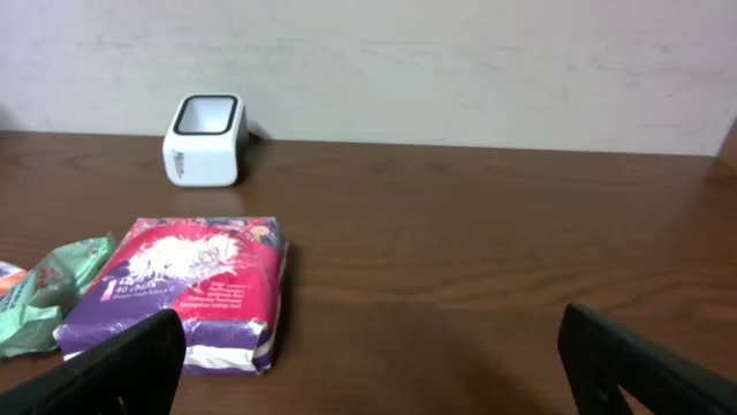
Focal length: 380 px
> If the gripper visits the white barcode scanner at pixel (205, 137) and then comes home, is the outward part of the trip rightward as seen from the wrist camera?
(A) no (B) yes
A
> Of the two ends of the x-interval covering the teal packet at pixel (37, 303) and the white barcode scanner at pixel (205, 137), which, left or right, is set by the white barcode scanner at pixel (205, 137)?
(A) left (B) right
B
